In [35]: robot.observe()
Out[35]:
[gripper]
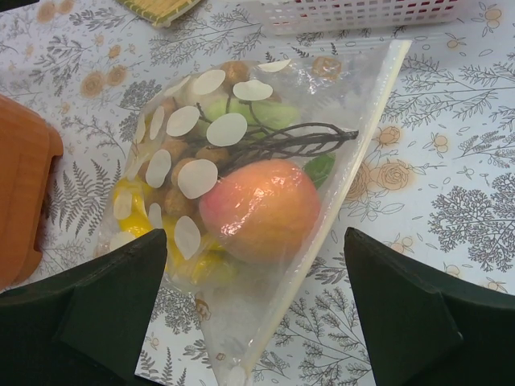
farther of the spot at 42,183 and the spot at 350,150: spot at 42,183
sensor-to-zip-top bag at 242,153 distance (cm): 20.9
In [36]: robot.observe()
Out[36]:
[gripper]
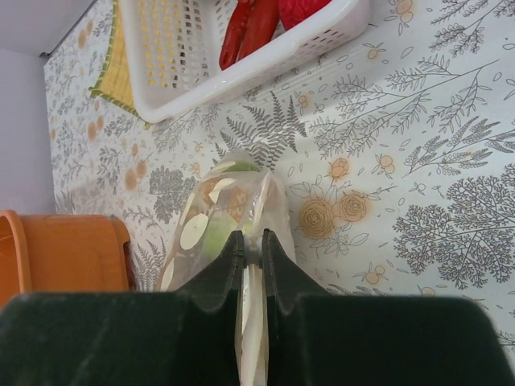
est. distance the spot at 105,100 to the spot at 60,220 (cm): 24.9
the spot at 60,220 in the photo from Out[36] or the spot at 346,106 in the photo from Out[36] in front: spot at 346,106 in the photo from Out[36]
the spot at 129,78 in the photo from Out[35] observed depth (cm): 41.5
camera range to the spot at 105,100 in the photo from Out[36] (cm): 60.3
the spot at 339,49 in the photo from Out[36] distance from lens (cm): 30.2
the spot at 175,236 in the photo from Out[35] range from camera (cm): 21.5
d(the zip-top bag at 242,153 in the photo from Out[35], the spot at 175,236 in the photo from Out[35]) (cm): 7.2
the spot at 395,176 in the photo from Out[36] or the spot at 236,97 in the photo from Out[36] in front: spot at 395,176 in the photo from Out[36]
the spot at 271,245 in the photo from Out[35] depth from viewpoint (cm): 19.3
